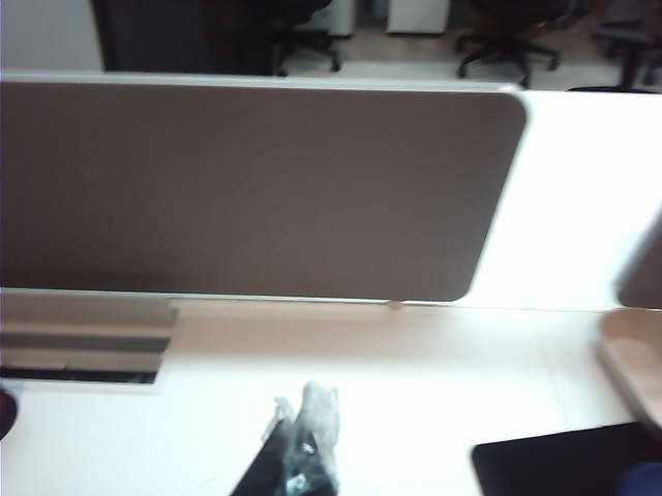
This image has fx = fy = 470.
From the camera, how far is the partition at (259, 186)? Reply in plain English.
Along the camera's viewing axis, the partition at (259, 186) is 54.2 cm out.
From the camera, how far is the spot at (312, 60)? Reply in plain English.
Along the camera's viewing axis, the spot at (312, 60) is 317.7 cm out.
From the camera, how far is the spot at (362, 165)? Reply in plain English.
Along the camera's viewing axis, the spot at (362, 165) is 51.9 cm out.
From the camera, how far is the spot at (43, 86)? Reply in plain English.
Along the camera's viewing axis, the spot at (43, 86) is 46.9 cm out.
